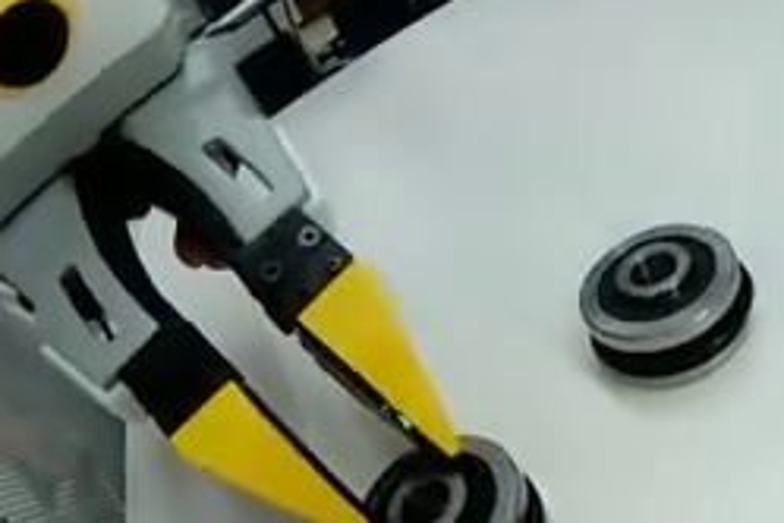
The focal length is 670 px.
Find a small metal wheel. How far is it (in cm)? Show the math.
Location: (665, 300)
Opposite edges: (592, 342), (742, 268)
Span in pixels = sqrt((742 - 592)**2 + (342 - 268)**2) = 167 px
True span ~ 4.0 cm
Depth = focal length * true span / span in pixels = 670 * 4.0 / 167 = 16.0 cm
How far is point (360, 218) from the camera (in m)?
0.321
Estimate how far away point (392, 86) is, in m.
0.493
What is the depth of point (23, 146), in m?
0.114
